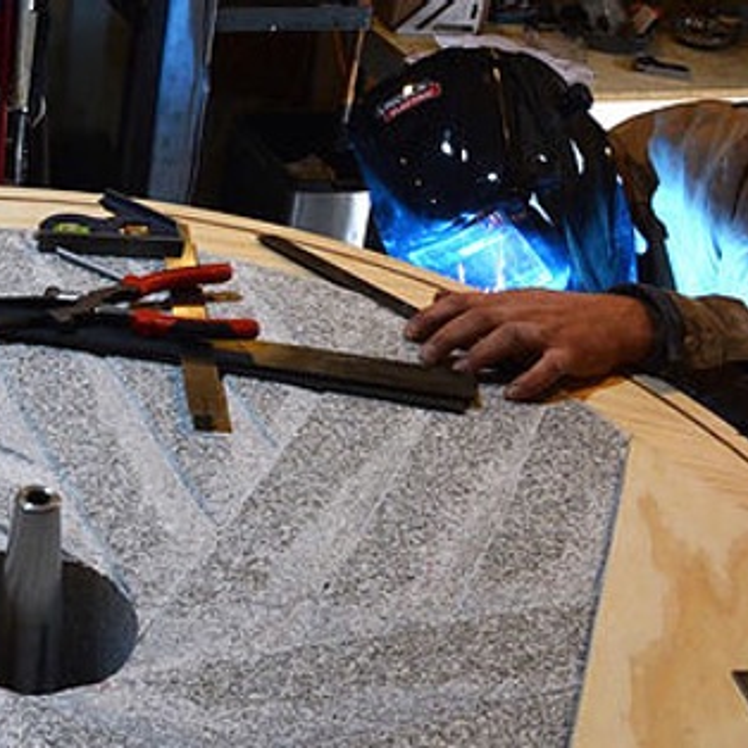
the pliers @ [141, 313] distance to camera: 1.7 meters
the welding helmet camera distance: 1.9 meters
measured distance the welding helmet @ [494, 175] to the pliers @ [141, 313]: 0.4 meters
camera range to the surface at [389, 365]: 1.7 meters
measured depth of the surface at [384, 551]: 1.5 meters
